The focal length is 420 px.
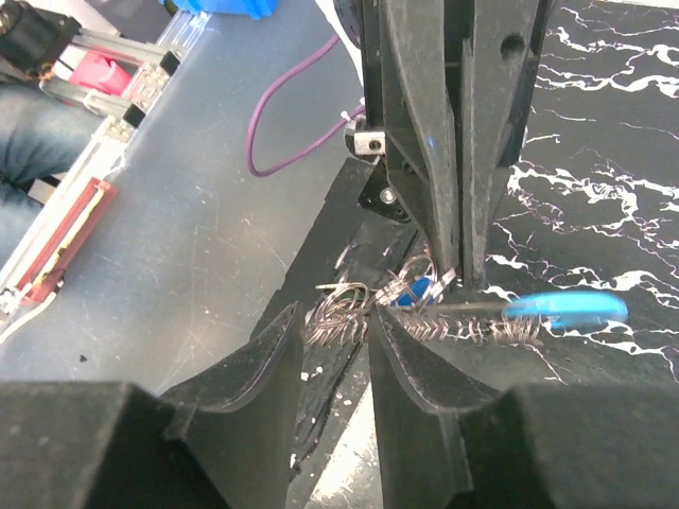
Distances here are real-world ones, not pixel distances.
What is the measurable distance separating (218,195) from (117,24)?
1.799m

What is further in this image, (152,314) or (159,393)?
(152,314)

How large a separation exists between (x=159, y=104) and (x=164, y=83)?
43 mm

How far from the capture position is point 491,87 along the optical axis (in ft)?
0.445

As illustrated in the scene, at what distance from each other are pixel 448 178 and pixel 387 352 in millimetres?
68

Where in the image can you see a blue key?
(417, 290)

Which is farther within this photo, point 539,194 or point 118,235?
point 118,235

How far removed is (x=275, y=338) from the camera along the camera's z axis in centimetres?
10.6

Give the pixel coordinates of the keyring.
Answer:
(477, 325)

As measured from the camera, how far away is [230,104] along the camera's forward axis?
24.82 inches

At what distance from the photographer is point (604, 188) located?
1.379 ft

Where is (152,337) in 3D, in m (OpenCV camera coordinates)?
(-0.242, 0.102, 0.535)

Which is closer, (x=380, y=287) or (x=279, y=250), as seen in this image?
(x=380, y=287)

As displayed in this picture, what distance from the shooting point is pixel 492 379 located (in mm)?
396

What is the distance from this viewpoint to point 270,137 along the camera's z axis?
0.583 m

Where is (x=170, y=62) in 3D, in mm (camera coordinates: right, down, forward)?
(-284, -329, 689)

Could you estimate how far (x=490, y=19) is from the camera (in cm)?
13.3

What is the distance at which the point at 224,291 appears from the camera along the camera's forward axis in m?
0.523

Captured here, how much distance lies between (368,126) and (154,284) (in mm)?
460
